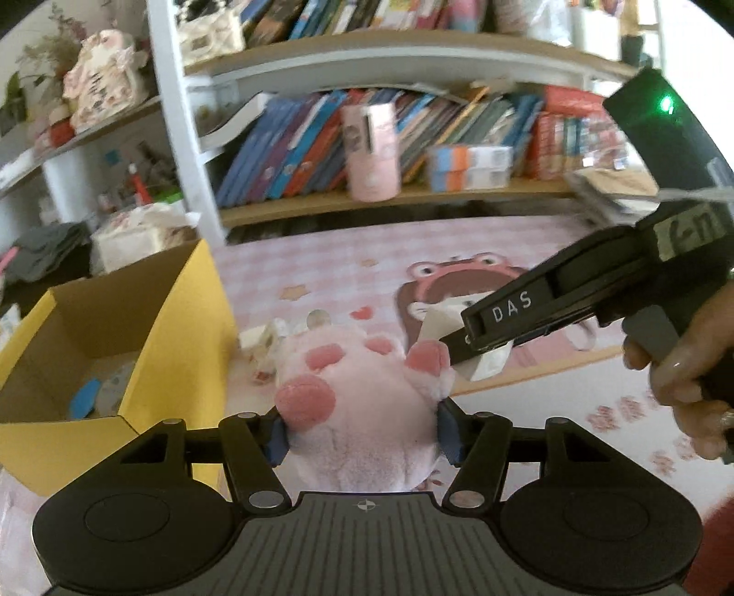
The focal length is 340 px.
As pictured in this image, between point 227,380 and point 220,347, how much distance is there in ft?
0.10

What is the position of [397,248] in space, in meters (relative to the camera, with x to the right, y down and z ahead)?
(0.043, -0.100, 0.494)

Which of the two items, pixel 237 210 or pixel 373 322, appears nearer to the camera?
pixel 373 322

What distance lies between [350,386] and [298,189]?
1.851 feet

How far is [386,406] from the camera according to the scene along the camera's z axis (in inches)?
4.82

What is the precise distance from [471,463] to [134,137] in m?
1.01

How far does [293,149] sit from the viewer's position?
560mm

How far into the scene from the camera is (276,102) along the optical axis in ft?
1.69

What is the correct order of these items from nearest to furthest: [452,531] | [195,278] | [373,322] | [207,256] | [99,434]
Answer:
1. [452,531]
2. [99,434]
3. [195,278]
4. [207,256]
5. [373,322]

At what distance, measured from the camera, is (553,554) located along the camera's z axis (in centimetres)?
4.0

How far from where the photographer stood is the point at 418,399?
0.417 feet

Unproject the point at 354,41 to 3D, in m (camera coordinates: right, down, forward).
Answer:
(-0.021, -0.436, 0.411)

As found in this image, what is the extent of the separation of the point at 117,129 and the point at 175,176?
0.31 m

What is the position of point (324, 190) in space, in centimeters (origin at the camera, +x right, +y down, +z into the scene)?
(-8.4, -24.1, 61.6)

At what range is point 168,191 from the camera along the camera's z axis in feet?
1.98

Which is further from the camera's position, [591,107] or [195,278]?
[591,107]

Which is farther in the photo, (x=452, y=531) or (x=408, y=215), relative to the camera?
(x=408, y=215)

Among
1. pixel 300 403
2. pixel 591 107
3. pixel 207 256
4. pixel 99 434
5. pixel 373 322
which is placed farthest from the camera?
pixel 591 107

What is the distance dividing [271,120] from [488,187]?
415 millimetres

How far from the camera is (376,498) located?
0.200 feet

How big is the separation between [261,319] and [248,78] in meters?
0.61

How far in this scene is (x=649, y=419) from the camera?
22.0cm

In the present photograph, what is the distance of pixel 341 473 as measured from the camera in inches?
4.49
